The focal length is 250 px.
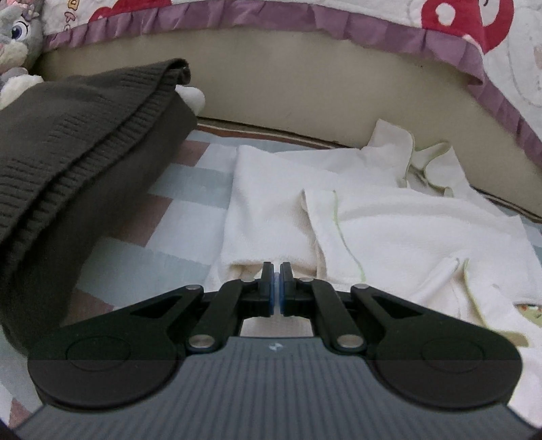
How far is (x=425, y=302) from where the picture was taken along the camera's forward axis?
186 millimetres

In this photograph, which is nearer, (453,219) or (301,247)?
(301,247)

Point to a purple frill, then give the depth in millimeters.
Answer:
[305,17], 270 millimeters

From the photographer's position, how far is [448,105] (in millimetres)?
310

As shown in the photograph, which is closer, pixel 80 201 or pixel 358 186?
pixel 80 201

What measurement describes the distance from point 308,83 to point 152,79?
0.23m

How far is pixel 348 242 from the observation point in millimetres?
238

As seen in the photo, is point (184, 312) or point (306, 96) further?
point (306, 96)

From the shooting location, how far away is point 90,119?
0.19 m

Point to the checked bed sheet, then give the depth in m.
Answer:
(176, 216), 0.263 m

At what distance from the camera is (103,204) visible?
0.16 metres

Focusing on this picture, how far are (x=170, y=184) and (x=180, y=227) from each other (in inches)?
2.88

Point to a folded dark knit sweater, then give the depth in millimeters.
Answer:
(78, 152), 156 millimeters

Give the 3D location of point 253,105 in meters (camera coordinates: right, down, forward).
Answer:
(-0.032, -0.182, 0.385)

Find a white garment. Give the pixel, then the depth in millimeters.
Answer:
(406, 230), 264 millimeters

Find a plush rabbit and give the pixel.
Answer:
(17,37)

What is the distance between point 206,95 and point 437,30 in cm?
38.4

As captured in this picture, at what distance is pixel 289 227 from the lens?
0.24 meters

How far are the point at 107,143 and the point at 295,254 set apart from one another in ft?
0.63

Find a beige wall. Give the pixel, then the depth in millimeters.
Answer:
[305,84], 348 millimeters

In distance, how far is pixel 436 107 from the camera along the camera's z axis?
31.9 cm

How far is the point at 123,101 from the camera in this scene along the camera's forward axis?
0.723ft

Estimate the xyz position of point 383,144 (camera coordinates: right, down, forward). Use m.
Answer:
(0.184, -0.121, 0.382)
